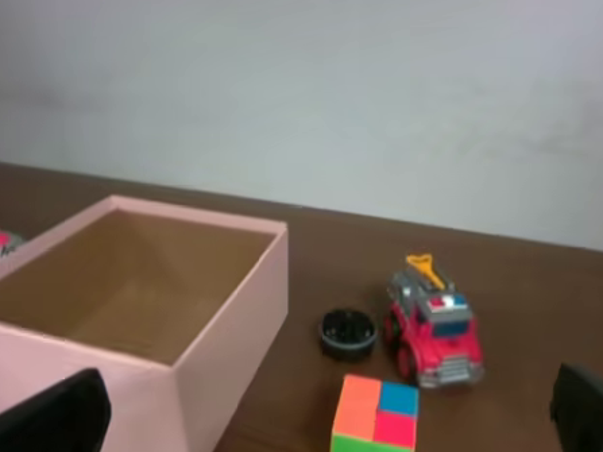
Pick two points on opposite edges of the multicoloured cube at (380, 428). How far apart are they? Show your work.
Actual span ≈ 5.0 cm
Edge pixels: (334, 424), (415, 432)
Span in the image = √((415 - 334)² + (432 - 424)²) = 81 px
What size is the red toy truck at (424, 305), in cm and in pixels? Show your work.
Actual span ≈ 11.4 cm
Edge pixels: (414, 255), (440, 384)
Span in the image = √((440 - 414)² + (384 - 255)²) = 132 px
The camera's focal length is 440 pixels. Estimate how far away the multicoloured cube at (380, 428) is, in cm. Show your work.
Depth = focal length · actual span / span in the image = 440 · 5.0 / 81 = 27.2 cm
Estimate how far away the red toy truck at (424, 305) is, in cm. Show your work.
Depth = focal length · actual span / span in the image = 440 · 11.4 / 132 = 38.0 cm
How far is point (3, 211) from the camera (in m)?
0.626
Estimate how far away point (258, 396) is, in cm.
35.0
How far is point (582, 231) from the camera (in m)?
0.590
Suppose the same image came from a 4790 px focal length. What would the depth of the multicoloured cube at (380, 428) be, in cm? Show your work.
Depth = focal length · actual span / span in the image = 4790 · 5.0 / 81 = 295.7 cm
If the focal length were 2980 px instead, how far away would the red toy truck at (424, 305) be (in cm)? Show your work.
Depth = focal length · actual span / span in the image = 2980 · 11.4 / 132 = 257.4 cm
